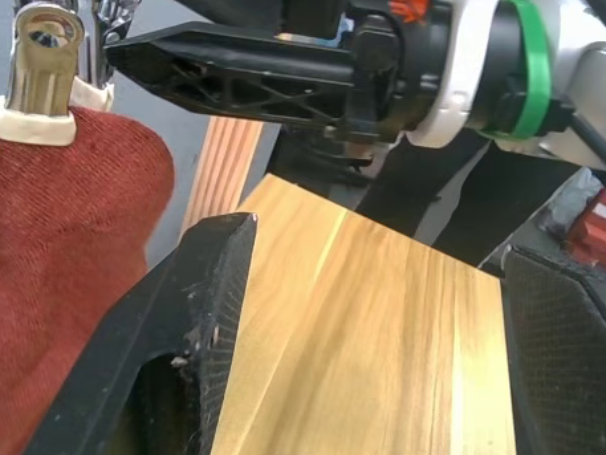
Work out which of the spot at (330, 63) and the spot at (216, 419) is closer to the camera. Answer in a sentence.
=> That would be the spot at (216, 419).
Is the spot at (483, 4) set back farther from the camera than the spot at (454, 320)? Return a boolean.
=> false
Which is farther from the spot the photo was taken from, the spot at (330, 8) or the spot at (7, 186)? Answer in a sentence.
=> The spot at (330, 8) is more distant.
What is the depth value of the spot at (289, 96), in centimeters? Tell me briefly.
=> About 15.6 centimeters.
Measure the spot at (289, 96) to the spot at (330, 63), straight line. I need it in centimeters. Tell me briefly.
=> 1.6 centimeters
